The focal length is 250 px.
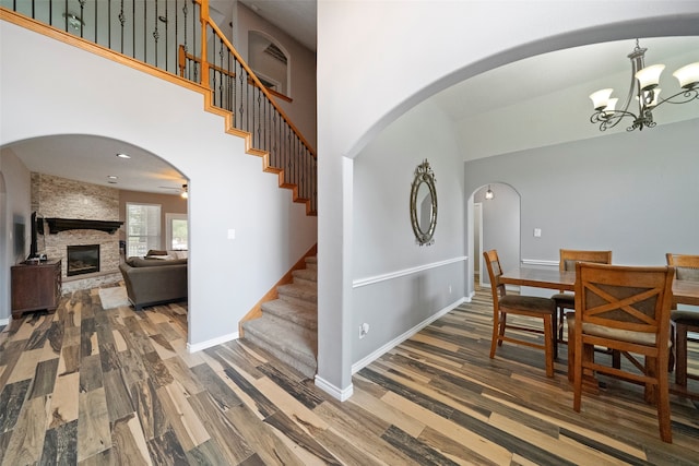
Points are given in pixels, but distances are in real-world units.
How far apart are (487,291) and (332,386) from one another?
4.29m

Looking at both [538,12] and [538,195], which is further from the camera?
[538,195]

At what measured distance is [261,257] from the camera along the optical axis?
317 cm

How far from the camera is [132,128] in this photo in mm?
2238

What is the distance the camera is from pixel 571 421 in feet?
5.36

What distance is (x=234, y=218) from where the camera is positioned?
9.50 feet

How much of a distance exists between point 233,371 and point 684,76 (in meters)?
4.14

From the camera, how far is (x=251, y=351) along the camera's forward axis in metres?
2.62

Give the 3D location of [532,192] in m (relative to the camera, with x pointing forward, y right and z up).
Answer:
(3.90, 2.87, 0.63)

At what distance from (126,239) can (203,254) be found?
253 inches

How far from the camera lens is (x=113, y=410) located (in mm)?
1735

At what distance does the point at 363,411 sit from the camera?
1.75 meters

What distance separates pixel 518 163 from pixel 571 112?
86 cm

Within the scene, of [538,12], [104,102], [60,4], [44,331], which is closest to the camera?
[538,12]

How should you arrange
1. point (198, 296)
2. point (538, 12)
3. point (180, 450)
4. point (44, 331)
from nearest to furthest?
1. point (538, 12)
2. point (180, 450)
3. point (198, 296)
4. point (44, 331)

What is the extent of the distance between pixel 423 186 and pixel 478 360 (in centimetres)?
206

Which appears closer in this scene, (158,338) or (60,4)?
(158,338)

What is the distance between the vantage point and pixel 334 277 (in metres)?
1.89

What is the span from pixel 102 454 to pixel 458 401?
2243 millimetres

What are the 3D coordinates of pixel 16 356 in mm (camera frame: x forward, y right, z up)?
(2459, -3288, -1220)

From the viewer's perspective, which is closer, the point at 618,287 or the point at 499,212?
the point at 618,287

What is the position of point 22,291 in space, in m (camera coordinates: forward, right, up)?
(3.59, -4.73, -0.85)

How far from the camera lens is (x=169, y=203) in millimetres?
7828
